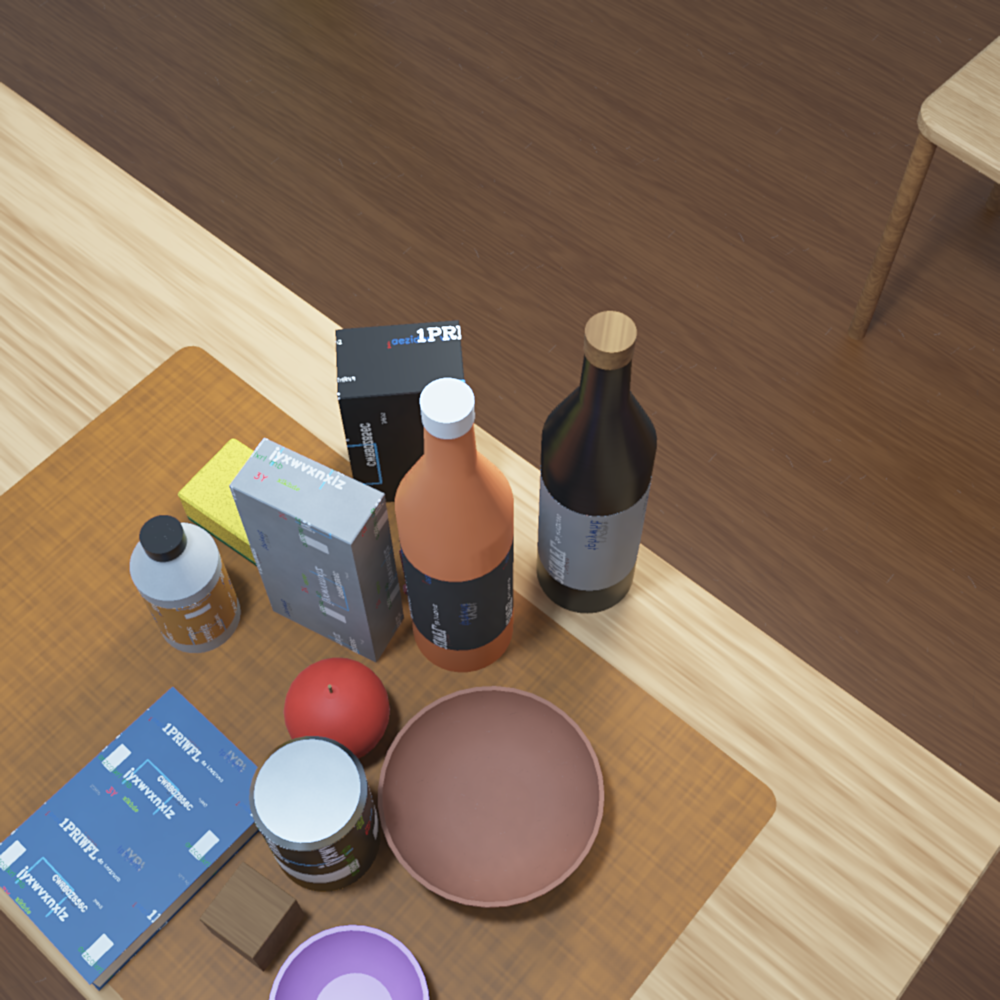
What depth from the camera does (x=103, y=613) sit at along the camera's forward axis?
1.014 m

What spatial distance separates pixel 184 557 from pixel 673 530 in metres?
1.124

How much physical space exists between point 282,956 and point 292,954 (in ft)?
0.120

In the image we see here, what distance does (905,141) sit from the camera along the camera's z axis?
232.0 cm

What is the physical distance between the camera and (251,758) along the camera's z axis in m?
0.955

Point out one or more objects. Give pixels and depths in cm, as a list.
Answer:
- bowl [490, 796]: 93.5 cm
- bottle [595, 476]: 84.5 cm

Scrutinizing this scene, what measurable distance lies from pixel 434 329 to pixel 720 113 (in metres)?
1.568

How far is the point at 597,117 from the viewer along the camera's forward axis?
235.4 cm

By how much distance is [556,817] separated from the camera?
3.033 ft

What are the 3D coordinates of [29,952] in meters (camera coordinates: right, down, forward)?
(-0.581, 0.559, 1.638)

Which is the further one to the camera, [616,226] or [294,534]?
[616,226]

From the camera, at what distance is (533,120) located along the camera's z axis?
2351 millimetres

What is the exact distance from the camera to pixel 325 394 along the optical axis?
1.115 m

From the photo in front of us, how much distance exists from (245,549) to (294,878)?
0.256 meters

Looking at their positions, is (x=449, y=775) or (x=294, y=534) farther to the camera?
(x=449, y=775)

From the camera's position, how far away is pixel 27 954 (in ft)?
5.372

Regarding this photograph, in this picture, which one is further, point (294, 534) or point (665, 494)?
point (665, 494)

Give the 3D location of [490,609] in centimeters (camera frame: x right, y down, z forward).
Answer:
(-0.7, 7.5, 90.9)
